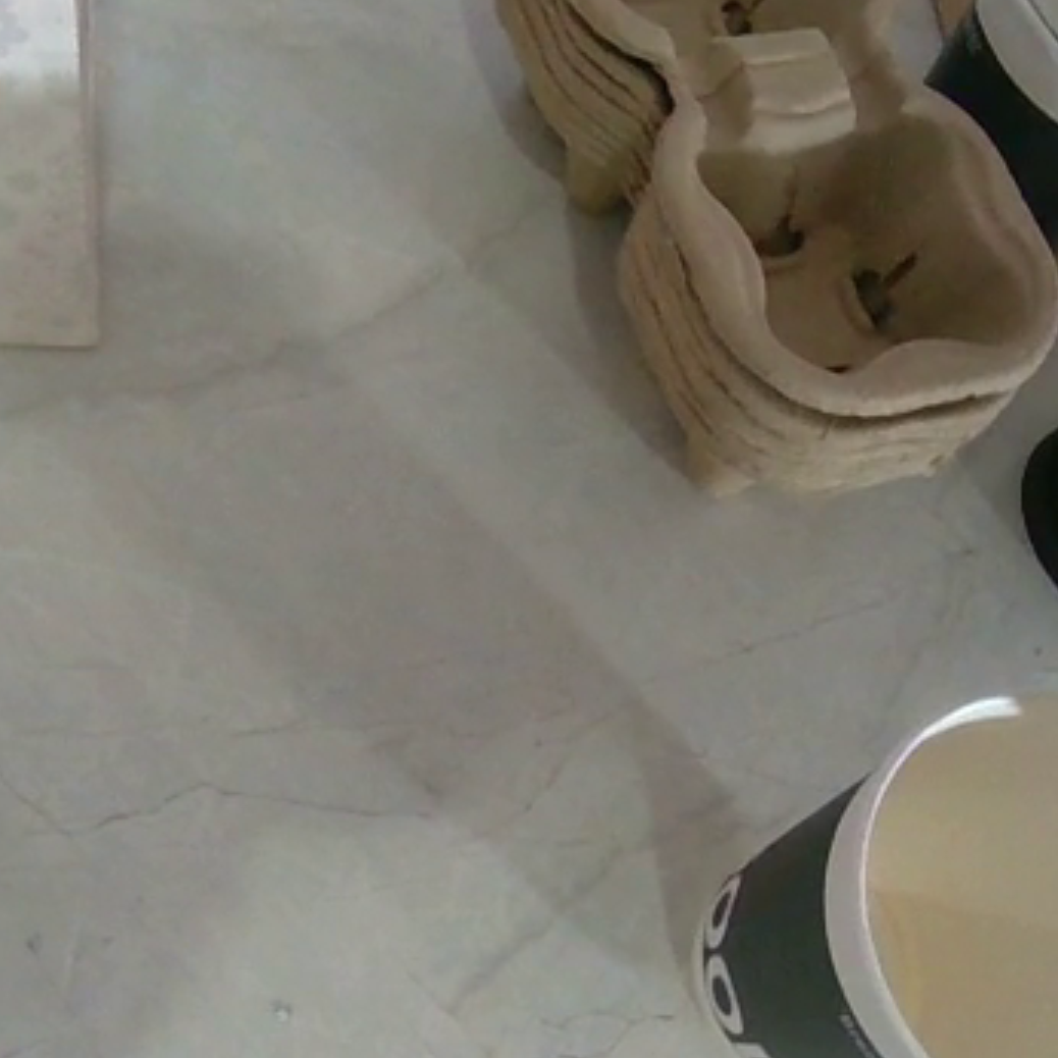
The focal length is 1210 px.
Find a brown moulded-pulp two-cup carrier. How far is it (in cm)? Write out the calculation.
Location: (842, 292)
Opposite edges: (623, 256), (960, 112)
Apparent size = √((960 - 623)² + (256 - 112)²) = 366 px
Real size ≈ 10.6 cm
Depth = focal length × real size / apparent size = 1210 × 10.6 / 366 = 35.0 cm
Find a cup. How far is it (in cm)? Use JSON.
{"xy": [976, 918], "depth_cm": 30.4}
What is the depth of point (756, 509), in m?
0.39
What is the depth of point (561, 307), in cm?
39.1
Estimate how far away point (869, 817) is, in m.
0.23
